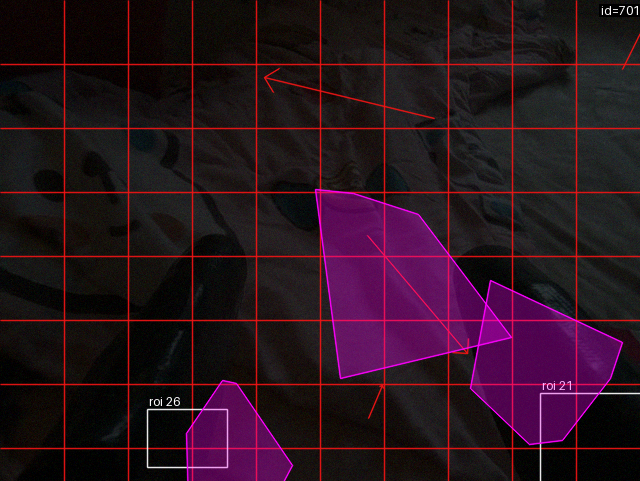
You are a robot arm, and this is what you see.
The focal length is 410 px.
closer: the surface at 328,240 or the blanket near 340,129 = surface at 328,240
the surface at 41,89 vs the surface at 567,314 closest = surface at 567,314
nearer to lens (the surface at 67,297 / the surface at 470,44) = surface at 67,297
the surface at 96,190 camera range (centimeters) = 23
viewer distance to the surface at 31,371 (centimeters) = 21
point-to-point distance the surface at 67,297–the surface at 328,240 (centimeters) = 19
